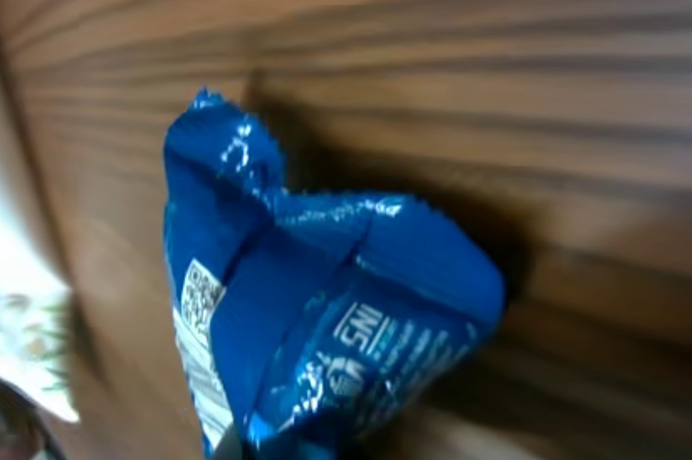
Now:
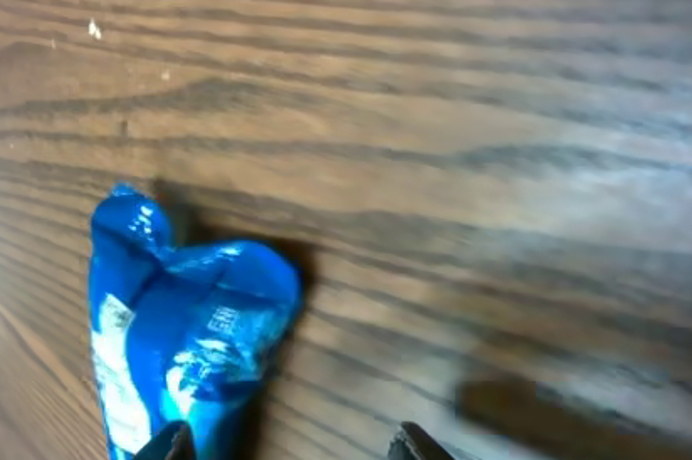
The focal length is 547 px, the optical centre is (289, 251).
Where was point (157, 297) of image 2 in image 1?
moved
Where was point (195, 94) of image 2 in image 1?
out of view
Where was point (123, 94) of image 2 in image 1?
out of view
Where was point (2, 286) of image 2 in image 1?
hidden
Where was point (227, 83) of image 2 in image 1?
out of view
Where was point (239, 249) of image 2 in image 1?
moved
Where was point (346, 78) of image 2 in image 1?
out of view
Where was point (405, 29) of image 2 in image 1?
out of view
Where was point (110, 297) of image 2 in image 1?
moved
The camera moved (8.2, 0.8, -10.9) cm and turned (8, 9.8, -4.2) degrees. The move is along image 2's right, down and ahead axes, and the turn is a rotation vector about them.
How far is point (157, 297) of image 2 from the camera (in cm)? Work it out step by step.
In image 1: it moved, so can't triangulate
Depth ~ 12.0 cm
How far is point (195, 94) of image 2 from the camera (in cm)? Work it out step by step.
In image 1: out of view, so can't triangulate
Depth ~ 12.8 cm
